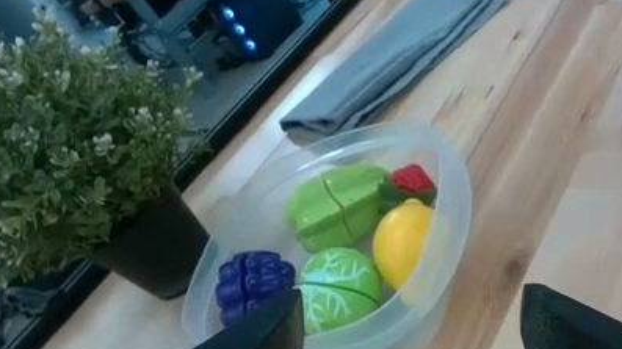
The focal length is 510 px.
1. How far off is the surface at (281,99) from whoever took this picture? Answer in millimeters.
Approximately 617 millimeters.
2. Which one is closer to the lens, the surface at (350,327) or the surface at (260,89), in this image?
Closer: the surface at (350,327)
3. Report the depth value at the surface at (3,16). Answer in millimeters.
Roughly 3694 millimeters from the viewpoint.
4. Can you tell how far the surface at (394,315) is from the camera? Answer in millimeters.
Roughly 222 millimeters from the viewpoint.
5. How far is the surface at (500,52) to the surface at (260,89)? Answer in millimeters.
I'd say 303 millimeters.
6. Which object, the surface at (500,52) or the surface at (334,25), has more distance to the camera?
The surface at (334,25), it's more distant.
